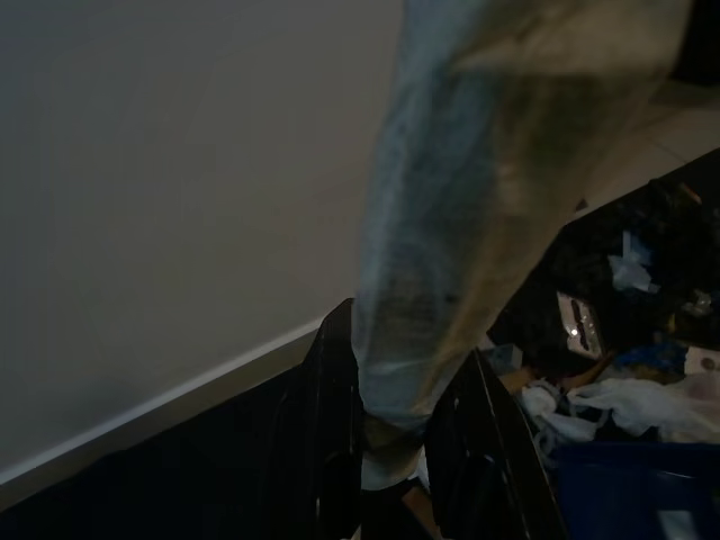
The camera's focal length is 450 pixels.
From where this photo was taken, how far away is the surface at 327,191 (cm)? The surface at 327,191 has a depth from the camera of 51.8 centimetres.
From where this photo was taken, how far away is the surface at 460,457 (cm)? The surface at 460,457 has a depth from the camera of 6.4 centimetres.
From where this photo was taken, how far away is the surface at 428,225 (cm)? The surface at 428,225 has a depth from the camera of 6.0 centimetres.
From where this photo was taken, how far away is the surface at 619,213 (cm)? The surface at 619,213 has a depth from the camera of 83.6 centimetres.
From where this photo was taken, how far away is the surface at 70,449 (cm)? The surface at 70,449 has a depth from the camera of 63.4 centimetres.
From where this photo was taken, how far away is the surface at 178,218 (cm)? The surface at 178,218 has a depth from the camera of 44.3 centimetres.
depth of the surface at 288,165
Give it in cm. The camera depth at the surface at 288,165 is 46.2 centimetres.
